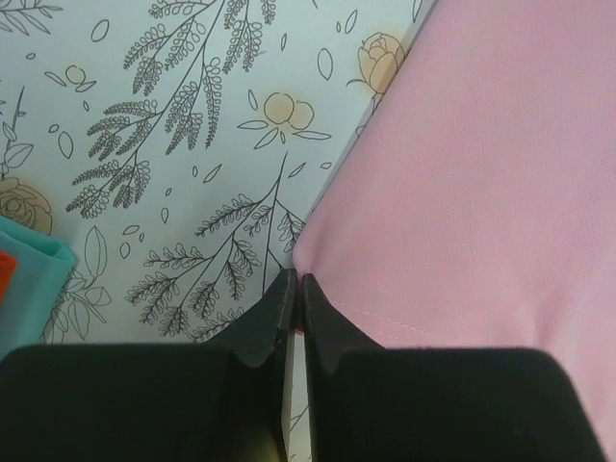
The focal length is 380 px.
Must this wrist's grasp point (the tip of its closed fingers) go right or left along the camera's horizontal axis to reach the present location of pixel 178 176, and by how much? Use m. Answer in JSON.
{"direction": "left", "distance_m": 0.043}

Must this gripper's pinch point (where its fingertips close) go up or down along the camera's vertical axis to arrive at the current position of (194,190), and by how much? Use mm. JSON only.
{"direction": "up", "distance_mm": 34}

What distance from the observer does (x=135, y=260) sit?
14.5 cm

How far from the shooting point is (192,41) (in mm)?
122

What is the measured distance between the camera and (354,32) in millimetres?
124

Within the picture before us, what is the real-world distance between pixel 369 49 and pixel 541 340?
0.459 feet

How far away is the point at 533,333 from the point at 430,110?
0.106 m

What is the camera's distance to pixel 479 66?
0.130 metres

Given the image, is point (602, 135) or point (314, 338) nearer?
point (314, 338)

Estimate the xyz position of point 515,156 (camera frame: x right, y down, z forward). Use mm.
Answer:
(81, -29, 141)

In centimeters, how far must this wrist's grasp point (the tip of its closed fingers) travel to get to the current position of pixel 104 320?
8.0

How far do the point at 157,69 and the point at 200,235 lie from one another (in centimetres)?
5.9

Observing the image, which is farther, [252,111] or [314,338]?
[252,111]

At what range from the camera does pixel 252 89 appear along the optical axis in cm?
12.8

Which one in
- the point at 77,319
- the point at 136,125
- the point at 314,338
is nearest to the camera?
the point at 314,338

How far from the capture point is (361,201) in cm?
14.3

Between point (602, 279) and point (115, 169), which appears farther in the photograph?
point (602, 279)

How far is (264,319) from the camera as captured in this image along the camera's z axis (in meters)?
0.094

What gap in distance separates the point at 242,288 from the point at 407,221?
71mm

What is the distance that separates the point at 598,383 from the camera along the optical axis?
0.542 ft

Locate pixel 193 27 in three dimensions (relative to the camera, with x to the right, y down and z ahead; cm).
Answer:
(-3.4, -6.7, 12.0)

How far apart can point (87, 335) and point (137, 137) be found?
0.085 meters

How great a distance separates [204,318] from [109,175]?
0.217 ft

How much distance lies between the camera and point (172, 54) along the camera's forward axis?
122mm

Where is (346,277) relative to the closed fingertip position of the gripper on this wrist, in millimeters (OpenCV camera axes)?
(20, -1, 2)

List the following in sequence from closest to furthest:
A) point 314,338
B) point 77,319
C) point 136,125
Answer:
point 314,338 < point 136,125 < point 77,319

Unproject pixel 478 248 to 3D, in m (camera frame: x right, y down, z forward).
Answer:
(0.072, 0.006, 0.151)
